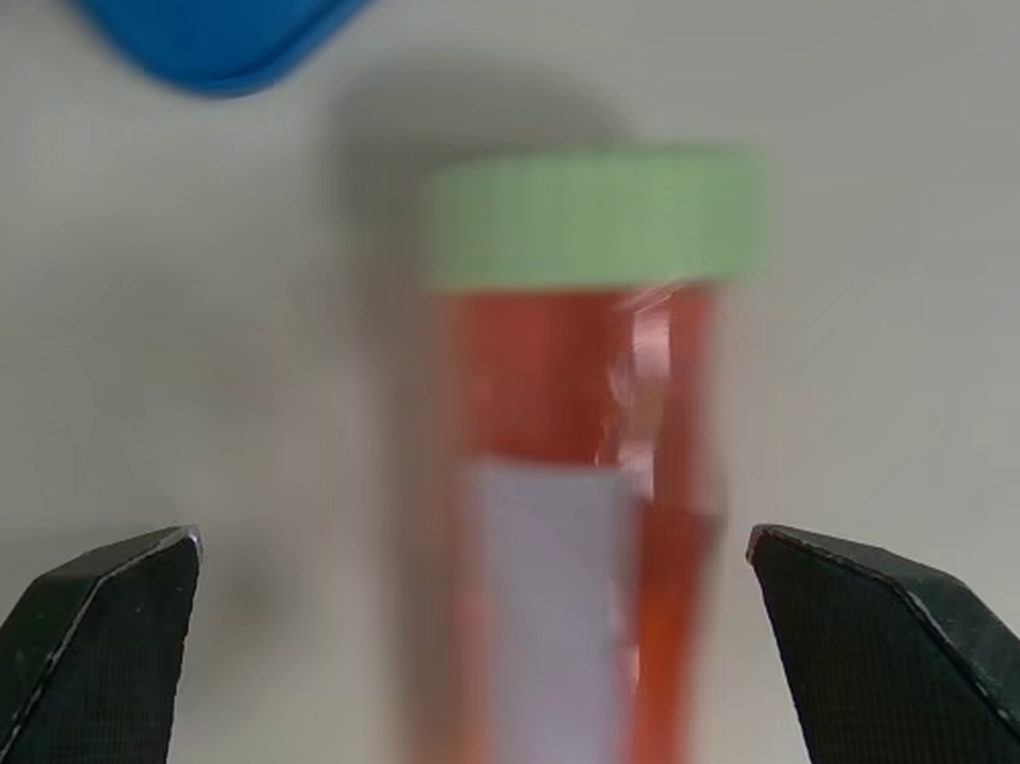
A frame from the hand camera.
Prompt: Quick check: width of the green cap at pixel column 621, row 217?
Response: Approximately 1.4 centimeters.

